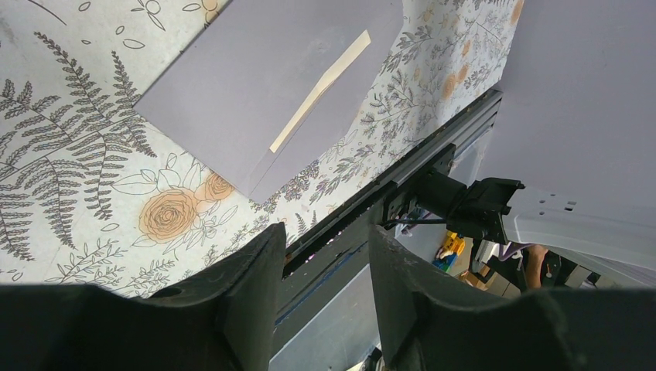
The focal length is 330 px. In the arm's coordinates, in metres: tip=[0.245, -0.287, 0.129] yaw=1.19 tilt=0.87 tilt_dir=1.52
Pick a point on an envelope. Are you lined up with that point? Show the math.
Envelope: at (242, 102)
Going straight down, the gripper lands at: (189, 146)
Error right in the image: about 0.043 m
Error up in the image: about 0.017 m
Image right, in the arm's axes = (cos(yaw), sin(yaw)) = (cos(1.19), sin(1.19)) = (0.372, 0.928)
Image up, in the arm's axes = (-sin(yaw), cos(yaw)) = (-0.928, 0.372)
Move = error right * image right + error up * image up = 0.043 * (0.372, 0.928) + 0.017 * (-0.928, 0.372) = (0.000, 0.046) m
Target = tip + move = (0.245, -0.287) + (0.000, 0.046) = (0.245, -0.241) m
Distance to move = sqrt(0.000^2 + 0.046^2) = 0.046 m
Lined up (within 0.02 m)? 0.046 >= 0.02, so no
